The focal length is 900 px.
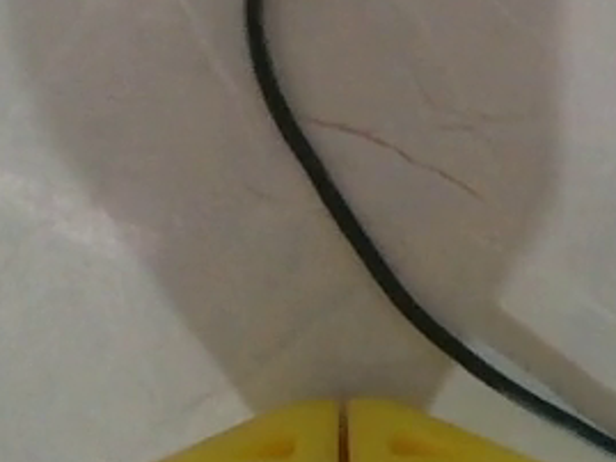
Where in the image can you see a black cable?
[259, 14]

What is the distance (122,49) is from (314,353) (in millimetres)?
36

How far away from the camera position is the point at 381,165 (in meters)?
0.087

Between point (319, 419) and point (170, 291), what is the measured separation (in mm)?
20

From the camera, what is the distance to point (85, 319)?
96 mm

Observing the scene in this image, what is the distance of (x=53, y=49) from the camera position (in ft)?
0.284

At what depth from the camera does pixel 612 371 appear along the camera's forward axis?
0.092 metres

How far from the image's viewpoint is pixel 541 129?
84 millimetres

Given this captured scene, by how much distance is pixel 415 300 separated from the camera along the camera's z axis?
9.2 centimetres

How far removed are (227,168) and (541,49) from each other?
0.106ft

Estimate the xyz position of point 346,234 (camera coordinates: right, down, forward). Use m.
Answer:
(0.004, 0.000, 0.090)

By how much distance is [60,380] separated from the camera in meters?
0.099

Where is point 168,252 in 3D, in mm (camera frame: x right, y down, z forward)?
(-14, 2, 93)

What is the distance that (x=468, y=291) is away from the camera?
91 mm

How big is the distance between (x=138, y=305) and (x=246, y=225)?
0.048ft
